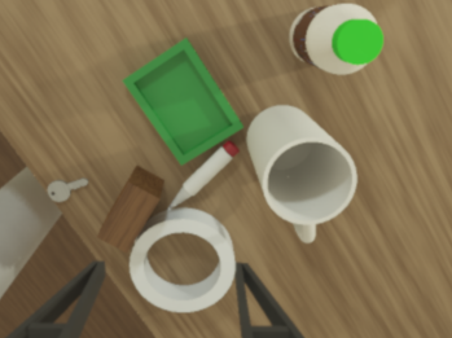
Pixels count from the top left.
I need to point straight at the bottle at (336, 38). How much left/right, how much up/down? right: 95 mm, up: 62 mm
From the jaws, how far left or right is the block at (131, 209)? left: 58 mm
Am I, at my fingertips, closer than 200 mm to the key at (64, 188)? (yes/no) no
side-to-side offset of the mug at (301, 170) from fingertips right: 97 mm
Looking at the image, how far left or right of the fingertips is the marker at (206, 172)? right: 9 mm
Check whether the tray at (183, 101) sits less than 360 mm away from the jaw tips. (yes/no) yes
